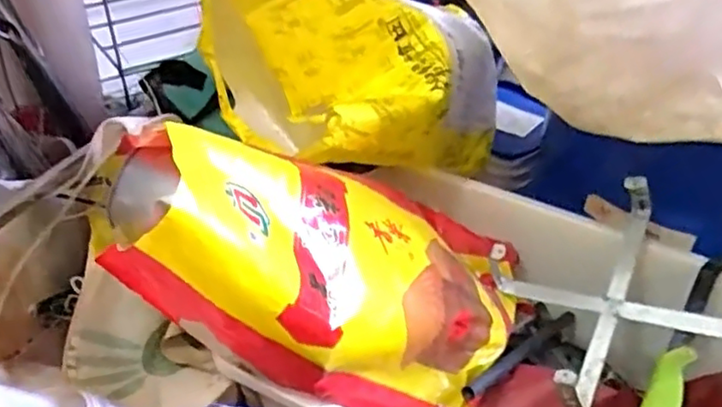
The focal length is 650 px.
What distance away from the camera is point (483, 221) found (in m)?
0.856

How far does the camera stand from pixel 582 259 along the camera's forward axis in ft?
2.722

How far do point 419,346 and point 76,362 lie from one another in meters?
0.345

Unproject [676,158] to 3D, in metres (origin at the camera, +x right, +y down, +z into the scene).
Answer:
(0.393, -0.051, 0.860)

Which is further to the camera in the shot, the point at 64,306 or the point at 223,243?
the point at 64,306

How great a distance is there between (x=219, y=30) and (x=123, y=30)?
646 millimetres

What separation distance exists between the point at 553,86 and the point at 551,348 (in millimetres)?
333

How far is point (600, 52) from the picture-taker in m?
0.658

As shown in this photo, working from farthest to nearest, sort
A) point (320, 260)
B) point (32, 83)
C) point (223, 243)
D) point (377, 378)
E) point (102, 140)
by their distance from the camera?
point (32, 83) → point (102, 140) → point (377, 378) → point (320, 260) → point (223, 243)

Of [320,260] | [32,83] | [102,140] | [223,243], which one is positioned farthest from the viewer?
[32,83]

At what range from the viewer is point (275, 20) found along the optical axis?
0.718 m

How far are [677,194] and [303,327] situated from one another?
0.580 metres

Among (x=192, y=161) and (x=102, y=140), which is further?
(x=102, y=140)

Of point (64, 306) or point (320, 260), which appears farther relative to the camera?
point (64, 306)

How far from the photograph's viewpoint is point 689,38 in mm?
631

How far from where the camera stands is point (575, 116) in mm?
687

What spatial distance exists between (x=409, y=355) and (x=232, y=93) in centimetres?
40.7

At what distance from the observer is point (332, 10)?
2.505ft

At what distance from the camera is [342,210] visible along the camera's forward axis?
1.961ft

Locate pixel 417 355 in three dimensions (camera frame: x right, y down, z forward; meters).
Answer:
(0.055, 0.150, 0.634)

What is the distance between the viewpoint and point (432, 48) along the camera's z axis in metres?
0.804

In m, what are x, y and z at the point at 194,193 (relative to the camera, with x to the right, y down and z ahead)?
(-0.119, -0.006, 0.461)

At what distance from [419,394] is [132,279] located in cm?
30.3
